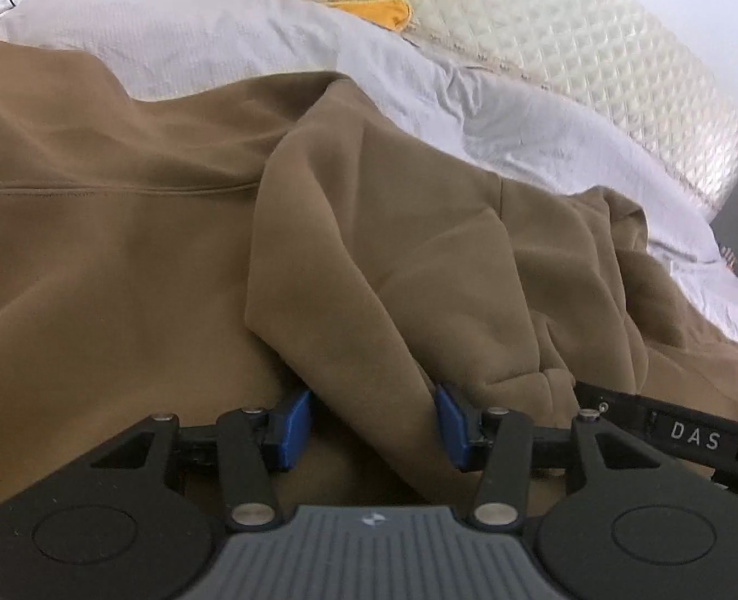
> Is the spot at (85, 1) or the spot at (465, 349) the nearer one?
the spot at (465, 349)
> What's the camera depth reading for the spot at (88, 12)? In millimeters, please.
approximately 352 millimetres
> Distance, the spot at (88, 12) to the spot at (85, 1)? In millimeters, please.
approximately 36 millimetres
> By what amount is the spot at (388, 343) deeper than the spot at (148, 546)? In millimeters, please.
approximately 94 millimetres
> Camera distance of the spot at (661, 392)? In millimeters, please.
approximately 267 millimetres
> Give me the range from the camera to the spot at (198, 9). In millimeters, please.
approximately 443 millimetres
